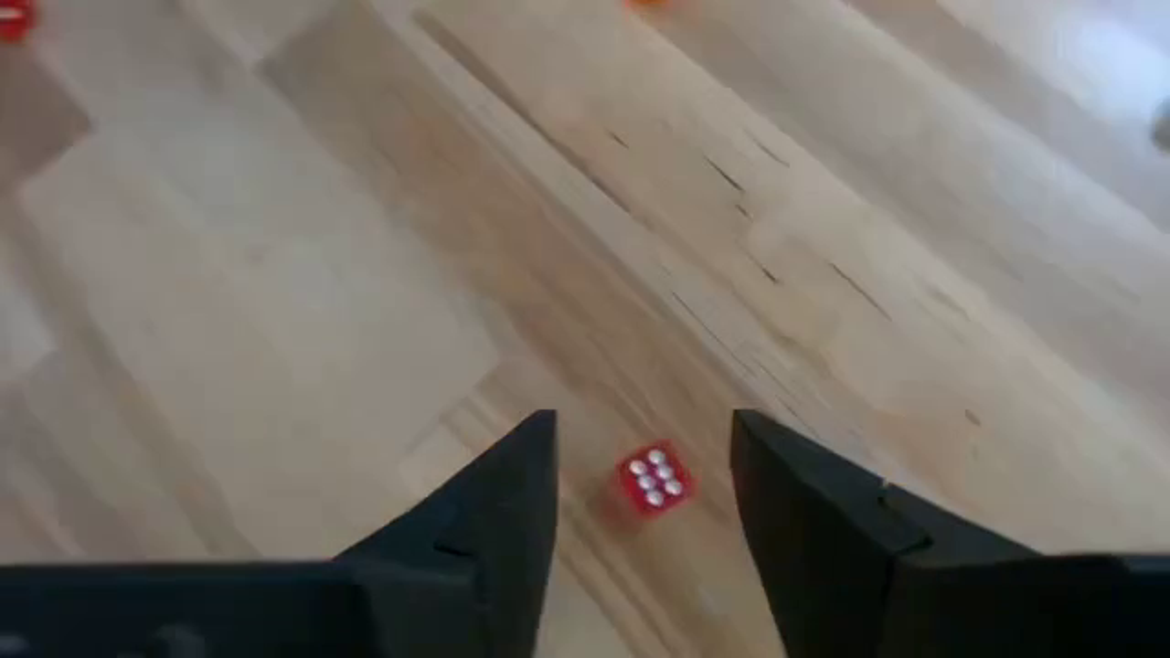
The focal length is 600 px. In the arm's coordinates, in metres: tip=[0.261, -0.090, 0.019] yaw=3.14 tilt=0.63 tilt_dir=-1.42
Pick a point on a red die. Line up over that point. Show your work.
Red die: at (651, 472)
Going straight down, the gripper lands at: (658, 443)
Error right in the picture ≈ -0.001 m
Error up in the picture ≈ -0.007 m
Picture right, in the arm's axes = (cos(yaw), sin(yaw)) = (cos(3.14), sin(3.14)) = (-1.000, 0.002)
Picture up, in the arm's axes = (-sin(yaw), cos(yaw)) = (-0.002, -1.000)
Move = error right × picture right + error up × picture up = -0.001 × (-1.000, 0.002) + (-0.007) × (-0.002, -1.000) = (0.001, 0.007) m
Goal = tip + move = (0.261, -0.090) + (0.001, 0.007) = (0.262, -0.083) m
Length of the move = √(0.001² + 0.007²) = 0.007 m
Lined up before moving (within 0.02 m)? 0.007 < 0.02, so yes
